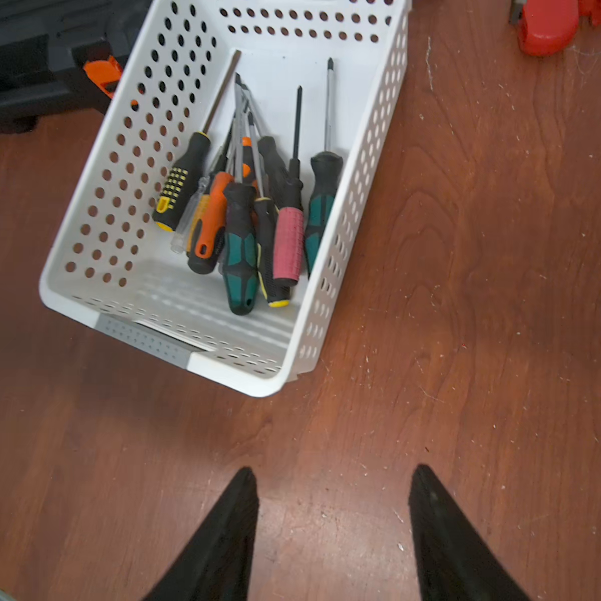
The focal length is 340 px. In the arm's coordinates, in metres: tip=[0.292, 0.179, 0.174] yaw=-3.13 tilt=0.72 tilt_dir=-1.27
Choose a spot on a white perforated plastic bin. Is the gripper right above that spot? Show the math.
White perforated plastic bin: at (116, 280)
Spot straight below the gripper: (386, 415)
Gap right in the image ≈ -0.234 m
Gap up in the image ≈ 0.106 m
Image right, in the arm's axes = (cos(yaw), sin(yaw)) = (cos(-3.13), sin(-3.13)) = (-1.000, -0.012)
Image up, in the arm's axes = (-sin(yaw), cos(yaw)) = (0.012, -1.000)
Move = gap right × image right + gap up × image up = -0.234 × (-1.000, -0.012) + 0.106 × (0.012, -1.000) = (0.235, -0.103) m
Target = tip + move = (0.292, 0.179) + (0.235, -0.103) = (0.527, 0.076) m
Distance to move = √(0.235² + (-0.103)²) = 0.257 m
Lined up (within 0.02 m)? 0.257 ≥ 0.02, so no
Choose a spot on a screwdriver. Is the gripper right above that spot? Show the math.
Screwdriver: at (187, 168)
Spot straight below the gripper: (386, 415)
Gap right in the image ≈ -0.174 m
Gap up in the image ≈ 0.204 m
Image right, in the arm's axes = (cos(yaw), sin(yaw)) = (cos(-3.13), sin(-3.13)) = (-1.000, -0.012)
Image up, in the arm's axes = (-sin(yaw), cos(yaw)) = (0.012, -1.000)
Move = gap right × image right + gap up × image up = -0.174 × (-1.000, -0.012) + 0.204 × (0.012, -1.000) = (0.176, -0.202) m
Target = tip + move = (0.292, 0.179) + (0.176, -0.202) = (0.468, -0.023) m
Distance to move = √(0.176² + (-0.202)²) = 0.268 m
Lined up (within 0.02 m)? 0.268 ≥ 0.02, so no
